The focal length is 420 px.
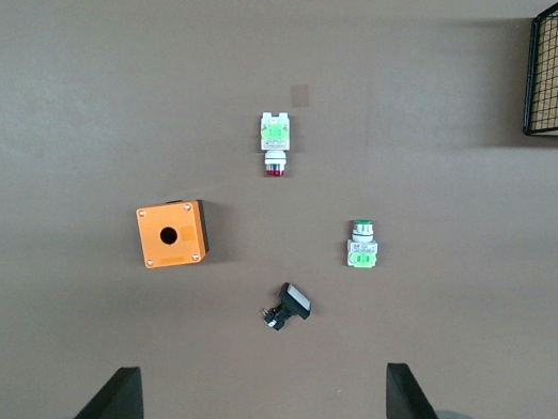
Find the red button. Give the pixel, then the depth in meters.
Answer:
(276, 141), 0.547 meters

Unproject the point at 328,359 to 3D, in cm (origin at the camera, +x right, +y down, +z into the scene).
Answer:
(7.3, 22.1, 60.3)

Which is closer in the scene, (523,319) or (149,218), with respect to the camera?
(149,218)

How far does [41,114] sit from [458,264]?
617 millimetres

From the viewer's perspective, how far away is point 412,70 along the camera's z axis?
561mm

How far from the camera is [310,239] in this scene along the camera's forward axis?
1.921 ft

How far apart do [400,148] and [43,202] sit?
501 mm

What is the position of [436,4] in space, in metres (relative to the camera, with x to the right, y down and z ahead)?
(0.212, -0.275, 0.551)

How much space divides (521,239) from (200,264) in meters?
0.462

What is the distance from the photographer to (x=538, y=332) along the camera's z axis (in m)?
0.597

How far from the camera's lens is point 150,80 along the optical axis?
564 mm

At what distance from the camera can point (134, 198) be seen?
0.581m

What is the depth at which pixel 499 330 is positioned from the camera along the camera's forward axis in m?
0.597

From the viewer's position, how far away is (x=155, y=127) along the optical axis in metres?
0.571

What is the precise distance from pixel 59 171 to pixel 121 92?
13.9 cm

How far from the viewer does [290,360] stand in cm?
60.4

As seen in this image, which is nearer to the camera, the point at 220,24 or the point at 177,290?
the point at 220,24

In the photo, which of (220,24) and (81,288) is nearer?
(220,24)
